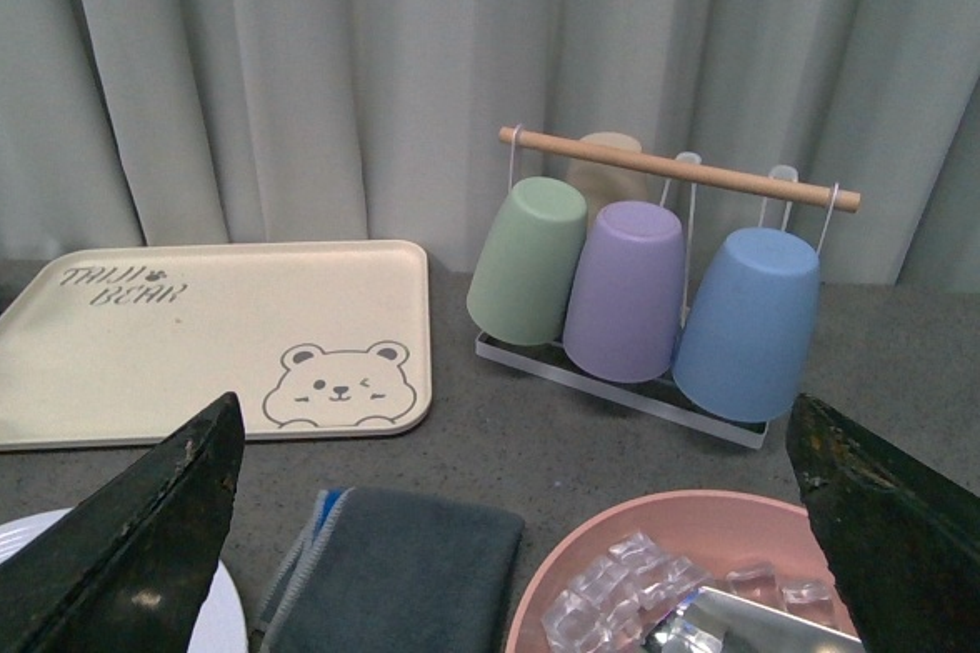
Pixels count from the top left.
Question: Give me the in-plane correction for aiming the gripper at the grey cloth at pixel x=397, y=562. In mm, please. A rough figure will do.
Answer: left: 36 mm and down: 261 mm

Question: How far does the cup rack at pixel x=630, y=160 sit to either side of the jaws? In mm, please. A rough figure will do.
Answer: right: 125 mm

Question: If we only count the gripper's forward direction, how far is the grey cloth from the fingertips? In mm, please. A rough figure will do.
Answer: around 159 mm

Question: Given the gripper's current pointing direction, how far ahead of the fingertips is the cup rack? In mm, please. A rough figure will do.
Answer: around 383 mm

